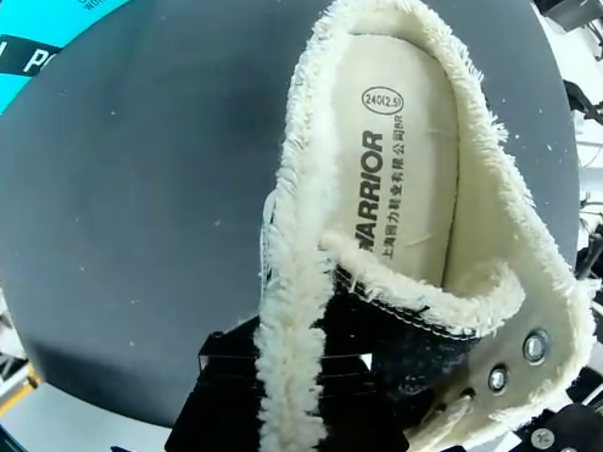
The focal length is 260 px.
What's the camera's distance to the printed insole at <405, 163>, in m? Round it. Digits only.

0.11

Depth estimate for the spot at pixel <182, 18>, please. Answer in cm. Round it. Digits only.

11

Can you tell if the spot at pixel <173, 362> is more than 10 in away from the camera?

Nope

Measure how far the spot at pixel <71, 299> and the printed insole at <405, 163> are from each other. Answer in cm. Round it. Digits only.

26

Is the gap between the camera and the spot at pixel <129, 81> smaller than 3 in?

Nope

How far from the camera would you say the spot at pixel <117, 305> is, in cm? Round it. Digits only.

14

